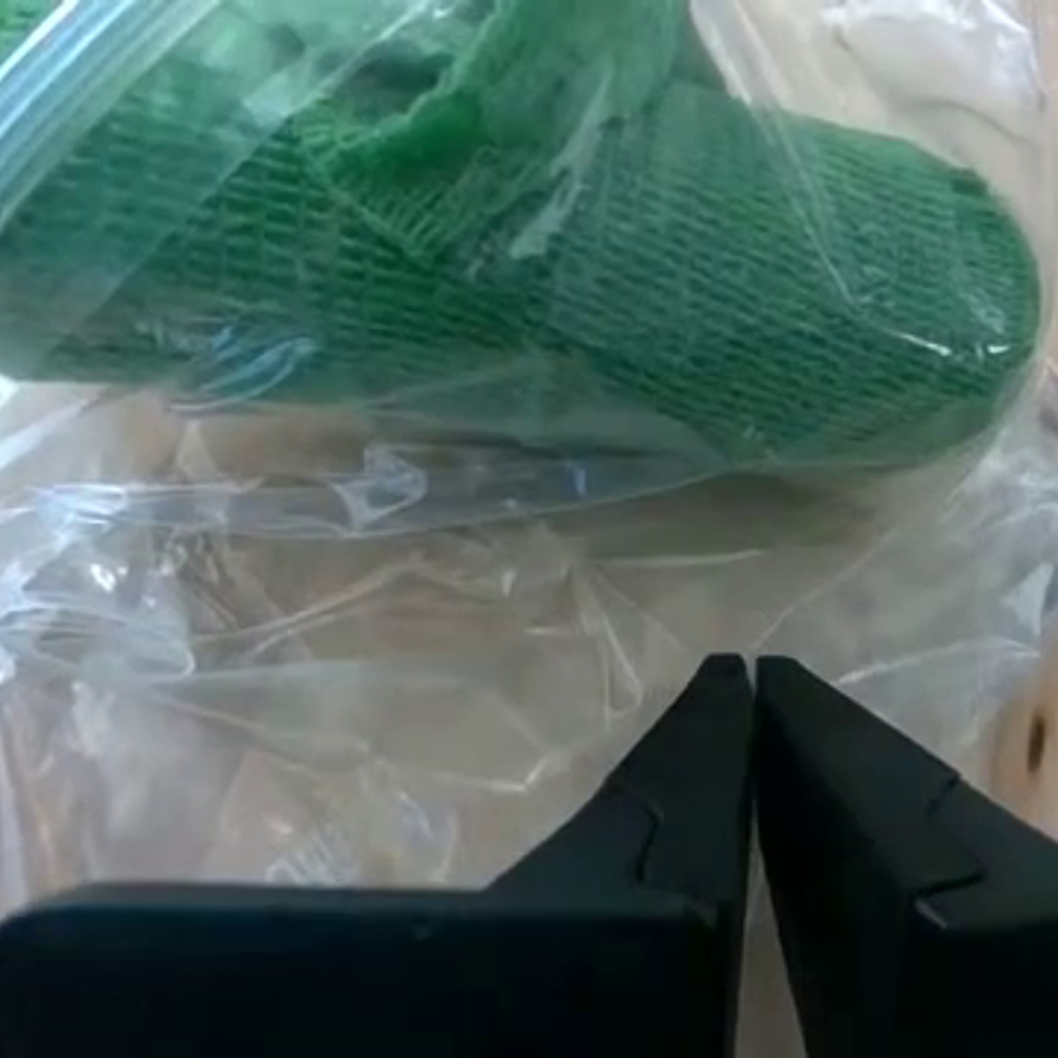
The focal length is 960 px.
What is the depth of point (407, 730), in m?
0.103
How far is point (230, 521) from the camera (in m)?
0.110
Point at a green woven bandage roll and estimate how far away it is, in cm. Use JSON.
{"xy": [533, 236], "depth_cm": 9.5}
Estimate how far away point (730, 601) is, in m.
0.116
